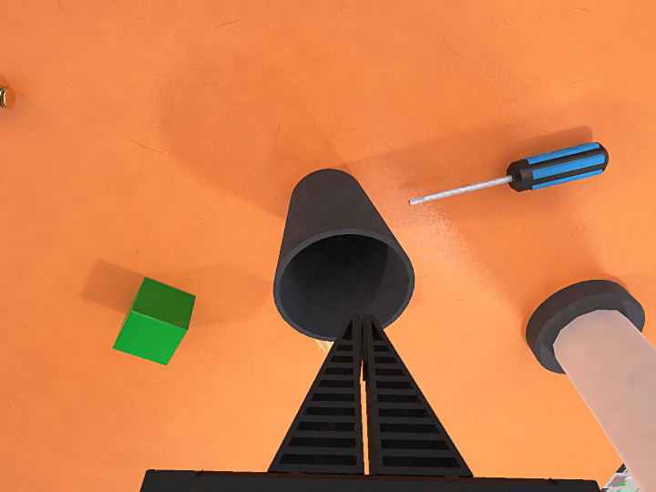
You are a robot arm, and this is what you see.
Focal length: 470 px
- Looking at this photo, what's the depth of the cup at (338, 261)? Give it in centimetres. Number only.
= 30
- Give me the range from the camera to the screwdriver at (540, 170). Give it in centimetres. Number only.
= 29
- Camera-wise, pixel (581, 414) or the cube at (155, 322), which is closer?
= cube at (155, 322)
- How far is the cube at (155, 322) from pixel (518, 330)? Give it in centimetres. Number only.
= 29
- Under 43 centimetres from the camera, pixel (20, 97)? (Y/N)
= Y.
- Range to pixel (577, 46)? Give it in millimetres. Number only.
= 270
